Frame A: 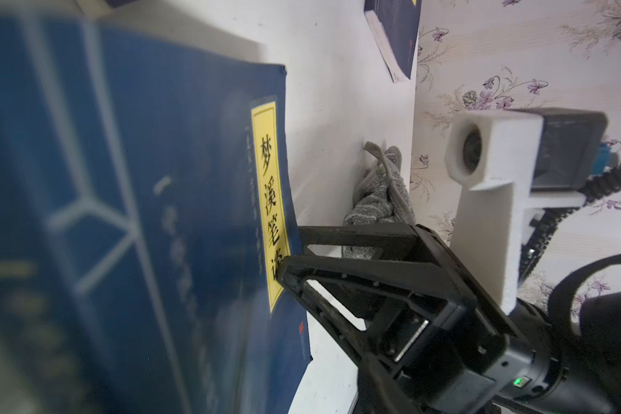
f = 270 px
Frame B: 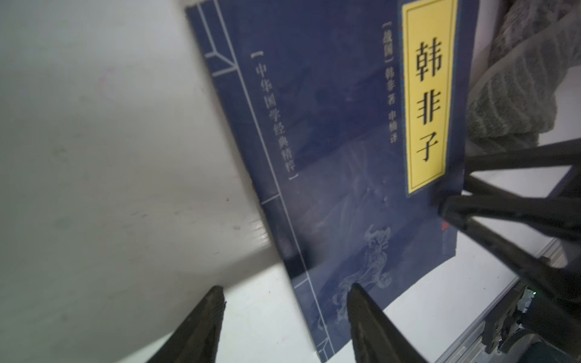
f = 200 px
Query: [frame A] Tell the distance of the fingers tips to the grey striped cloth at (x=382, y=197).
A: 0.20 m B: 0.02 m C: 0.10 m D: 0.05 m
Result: A
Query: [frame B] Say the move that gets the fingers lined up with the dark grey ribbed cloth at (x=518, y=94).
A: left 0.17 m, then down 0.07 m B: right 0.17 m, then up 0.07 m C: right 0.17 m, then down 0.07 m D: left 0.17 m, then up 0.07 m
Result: B
